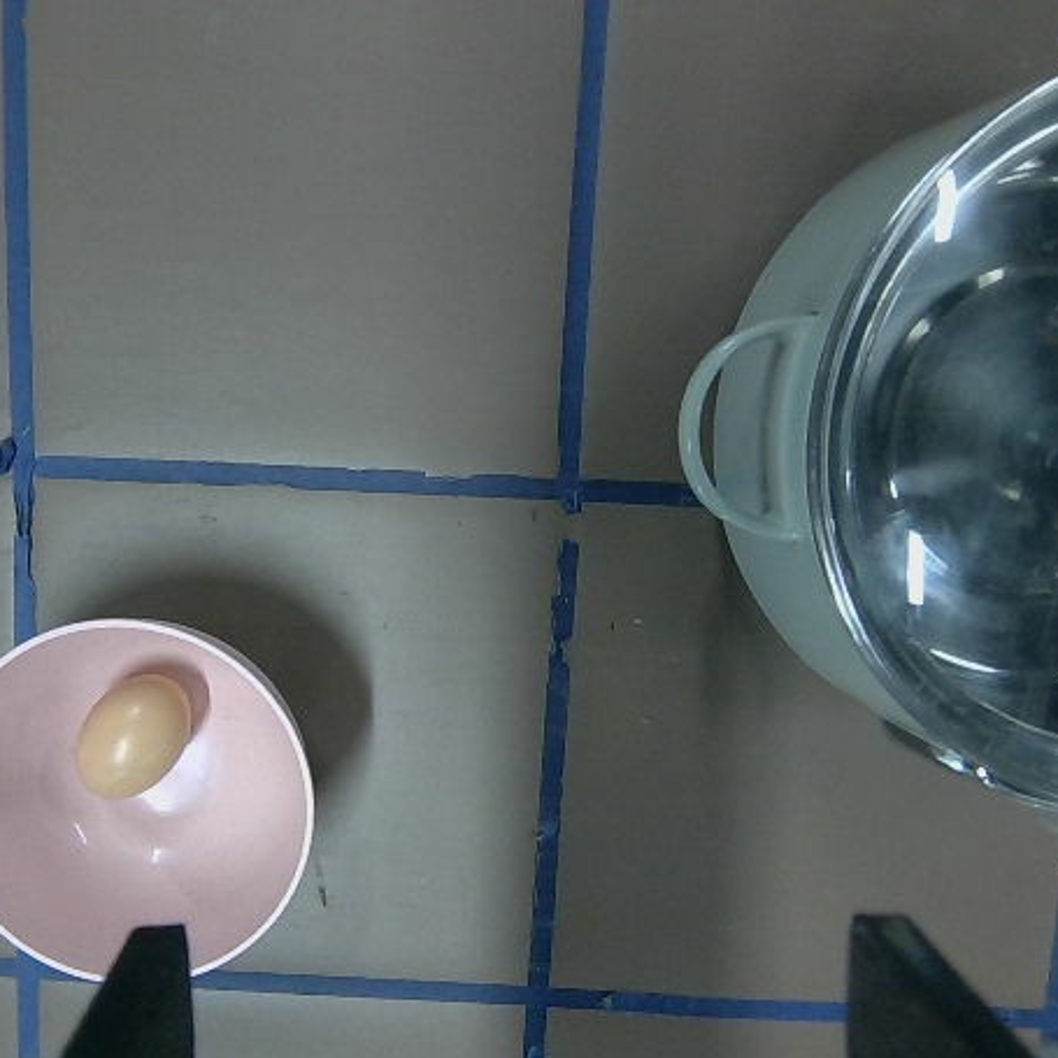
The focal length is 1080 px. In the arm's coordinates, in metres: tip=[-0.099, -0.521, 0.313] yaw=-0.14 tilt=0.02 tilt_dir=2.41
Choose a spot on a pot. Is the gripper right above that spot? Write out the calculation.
Pot: at (770, 545)
Spot straight below the gripper: (473, 617)
Offset right in the image ≈ 0.107 m
Offset up in the image ≈ 0.037 m
Image right, in the arm's axes = (cos(yaw), sin(yaw)) = (cos(-0.14), sin(-0.14)) = (0.990, -0.140)
Image up, in the arm's axes = (-sin(yaw), cos(yaw)) = (0.140, 0.990)
Move = offset right · image right + offset up · image up = 0.107 · (0.990, -0.140) + 0.037 · (0.140, 0.990) = (0.111, 0.022) m
New position = tip + move = (-0.099, -0.521) + (0.111, 0.022) = (0.012, -0.499) m
Length of the move = √(0.111² + 0.022²) = 0.113 m
Lined up (within 0.02 m)? 0.113 ≥ 0.02, so no
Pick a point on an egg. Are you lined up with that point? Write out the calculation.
Egg: at (133, 731)
Spot straight below the gripper: (473, 617)
Offset right in the image ≈ -0.142 m
Offset up in the image ≈ -0.039 m
Image right, in the arm's axes = (cos(yaw), sin(yaw)) = (cos(-0.14), sin(-0.14)) = (0.990, -0.140)
Image up, in the arm's axes = (-sin(yaw), cos(yaw)) = (0.140, 0.990)
Move = offset right · image right + offset up · image up = -0.142 · (0.990, -0.140) + (-0.039) · (0.140, 0.990) = (-0.146, -0.019) m
New position = tip + move = (-0.099, -0.521) + (-0.146, -0.019) = (-0.245, -0.540) m
Length of the move = √((-0.146)² + (-0.019)²) = 0.147 m
Lined up (within 0.02 m)? 0.147 ≥ 0.02, so no
